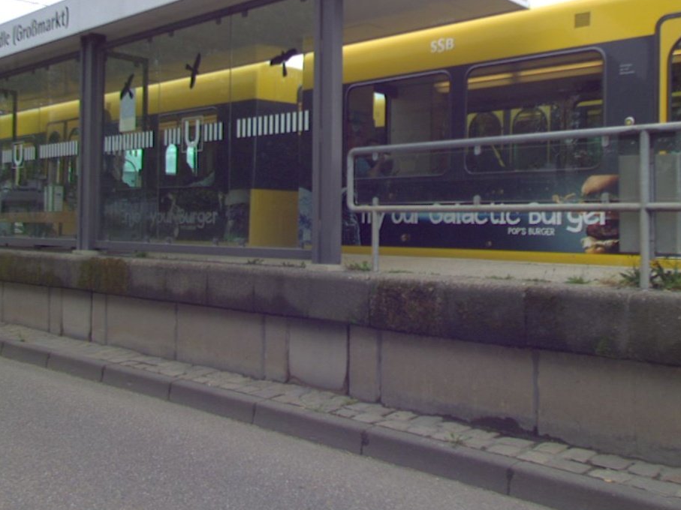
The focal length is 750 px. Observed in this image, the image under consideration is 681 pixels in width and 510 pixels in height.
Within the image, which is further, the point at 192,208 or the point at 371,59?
the point at 192,208

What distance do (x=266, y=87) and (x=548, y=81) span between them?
3686 millimetres

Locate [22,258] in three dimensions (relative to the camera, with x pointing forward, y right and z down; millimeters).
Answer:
(8595, -3618, 23)

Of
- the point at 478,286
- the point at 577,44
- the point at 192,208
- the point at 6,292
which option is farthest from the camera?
the point at 192,208

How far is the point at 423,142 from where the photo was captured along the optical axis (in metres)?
5.08

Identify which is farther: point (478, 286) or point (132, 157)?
point (132, 157)

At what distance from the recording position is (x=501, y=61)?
7.32 metres

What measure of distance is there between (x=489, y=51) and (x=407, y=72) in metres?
0.98

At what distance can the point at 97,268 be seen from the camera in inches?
294

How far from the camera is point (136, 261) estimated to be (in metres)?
7.28

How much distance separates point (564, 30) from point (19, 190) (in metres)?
7.41

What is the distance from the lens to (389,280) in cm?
502

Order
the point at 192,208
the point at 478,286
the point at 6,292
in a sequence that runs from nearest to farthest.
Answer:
the point at 478,286
the point at 6,292
the point at 192,208

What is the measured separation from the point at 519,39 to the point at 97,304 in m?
4.98

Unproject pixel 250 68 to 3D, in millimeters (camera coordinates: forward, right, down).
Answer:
(9965, -1214, -2448)

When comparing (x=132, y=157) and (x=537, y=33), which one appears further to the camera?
(x=132, y=157)

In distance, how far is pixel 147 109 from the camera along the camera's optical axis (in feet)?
37.9

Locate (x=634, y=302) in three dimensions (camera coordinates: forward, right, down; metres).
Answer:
(3.89, 1.52, 0.24)

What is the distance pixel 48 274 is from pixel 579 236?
552 cm

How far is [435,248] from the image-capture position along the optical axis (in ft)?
25.8

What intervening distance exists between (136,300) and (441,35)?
409 cm

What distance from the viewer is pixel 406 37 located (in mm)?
7970

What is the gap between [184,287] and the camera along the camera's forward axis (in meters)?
6.53
